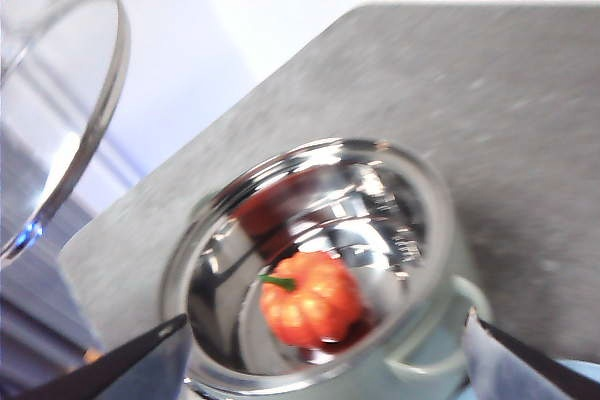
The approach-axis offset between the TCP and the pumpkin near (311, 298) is 7.2 in.
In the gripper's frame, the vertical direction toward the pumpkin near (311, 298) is down.
